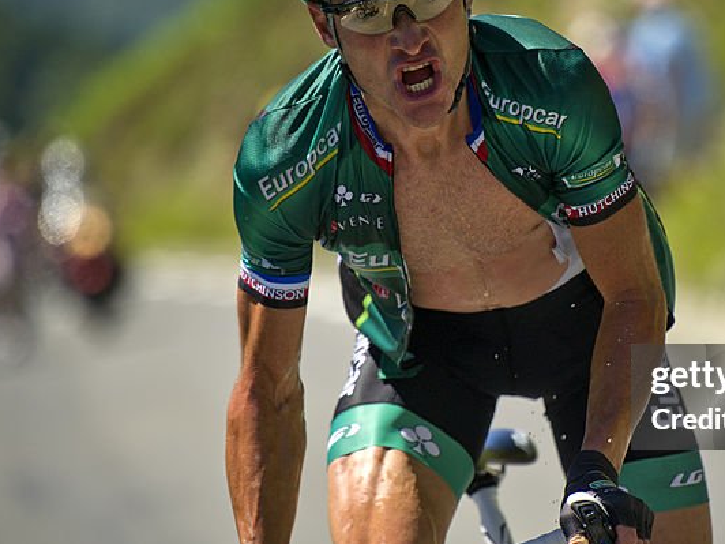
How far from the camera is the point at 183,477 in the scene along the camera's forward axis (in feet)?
72.6

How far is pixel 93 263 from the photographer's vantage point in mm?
40954

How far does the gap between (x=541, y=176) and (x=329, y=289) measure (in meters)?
31.7

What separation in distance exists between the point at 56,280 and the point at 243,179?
119 ft

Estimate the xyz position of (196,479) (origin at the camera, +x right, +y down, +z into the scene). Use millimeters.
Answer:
(-1010, 1265, 21907)

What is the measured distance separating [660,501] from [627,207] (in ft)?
2.51

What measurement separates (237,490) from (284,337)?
344 millimetres

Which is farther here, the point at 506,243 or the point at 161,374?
the point at 161,374

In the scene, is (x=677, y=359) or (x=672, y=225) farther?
(x=672, y=225)

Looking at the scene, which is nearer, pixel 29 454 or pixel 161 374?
pixel 29 454

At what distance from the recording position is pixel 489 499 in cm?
830

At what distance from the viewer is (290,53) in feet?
236

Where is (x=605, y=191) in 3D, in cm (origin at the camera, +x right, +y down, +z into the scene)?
(49, -16, 724)

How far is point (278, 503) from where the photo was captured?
726 centimetres

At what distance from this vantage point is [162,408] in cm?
2773

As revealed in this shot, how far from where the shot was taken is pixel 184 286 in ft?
159

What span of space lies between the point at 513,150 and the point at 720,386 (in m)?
3.52

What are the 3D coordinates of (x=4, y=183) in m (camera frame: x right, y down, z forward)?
(-4.22, -1.05, 42.40)

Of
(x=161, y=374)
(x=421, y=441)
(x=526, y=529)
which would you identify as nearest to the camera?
(x=421, y=441)

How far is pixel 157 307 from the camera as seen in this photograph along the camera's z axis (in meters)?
43.2

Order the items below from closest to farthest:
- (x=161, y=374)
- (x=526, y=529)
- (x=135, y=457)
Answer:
(x=526, y=529)
(x=135, y=457)
(x=161, y=374)

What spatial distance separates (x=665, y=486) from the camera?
25.4ft

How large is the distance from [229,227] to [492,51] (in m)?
60.1
